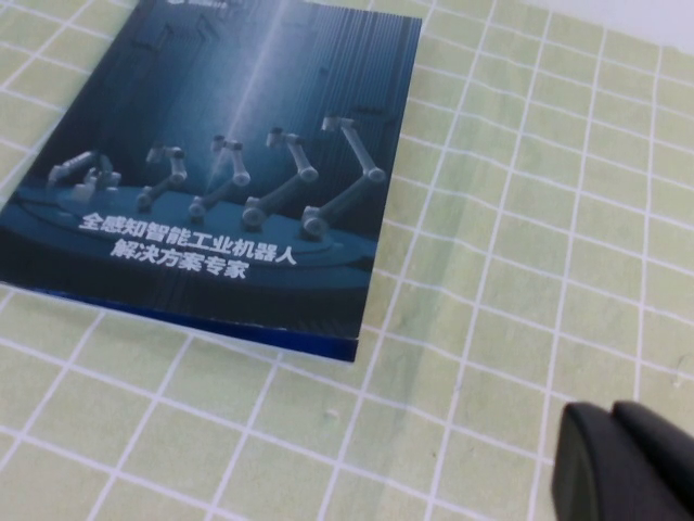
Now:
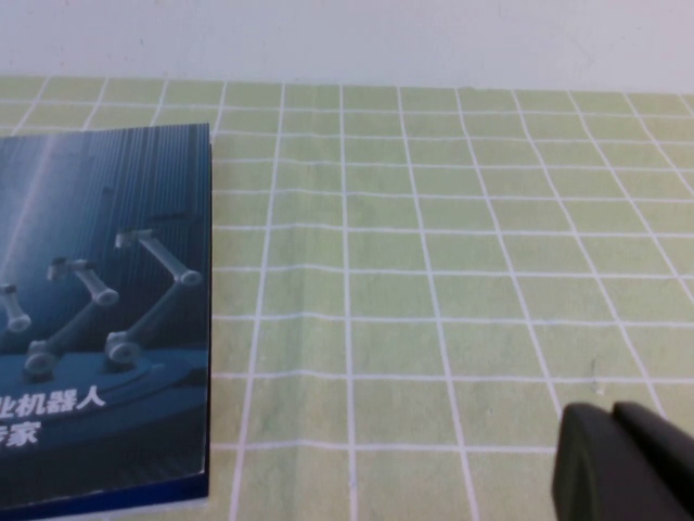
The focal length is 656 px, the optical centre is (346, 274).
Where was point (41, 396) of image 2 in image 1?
[251, 244]
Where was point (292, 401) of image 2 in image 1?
[428, 309]
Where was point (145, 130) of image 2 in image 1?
[365, 14]
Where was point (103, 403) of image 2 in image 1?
[294, 262]
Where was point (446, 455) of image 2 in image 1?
[534, 392]
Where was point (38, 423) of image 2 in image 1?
[247, 264]
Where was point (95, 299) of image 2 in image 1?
[300, 173]
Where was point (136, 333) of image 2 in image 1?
[326, 212]
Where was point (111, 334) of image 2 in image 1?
[307, 207]
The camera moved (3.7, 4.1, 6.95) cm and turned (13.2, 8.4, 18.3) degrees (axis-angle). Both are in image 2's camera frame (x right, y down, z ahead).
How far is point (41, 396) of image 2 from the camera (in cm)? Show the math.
Same point in image 1: (251, 244)
Lens distortion: small
With the camera's turn undone = (251, 244) rotated by (-13.2, -8.4, -18.3) degrees = (168, 445)
Shift in x = 168 - 41 = 127 px
Pixels from centre = 168 - 346 = -178 px
Depth = (focal length * move right - pixels from centre * move ahead) / shift = (656 * 3.7 - (-178) * 6.95) / 127 = (2427.2 - (-1237.1)) / 127 = 3664.3 / 127 = 28.9 cm
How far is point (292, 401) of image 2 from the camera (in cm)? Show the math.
Same point in image 1: (428, 309)
Lens distortion: small
With the camera's turn undone = (428, 309) rotated by (-13.2, -8.4, -18.3) degrees = (365, 449)
Shift in x = 365 - 292 = 73 px
Pixels from centre = 365 - 346 = 19 px
Depth = (focal length * move right - pixels from centre * move ahead) / shift = (656 * 3.7 - 19 * 6.95) / 73 = (2427.2 - 132.05) / 73 = 2295.15 / 73 = 31.4 cm
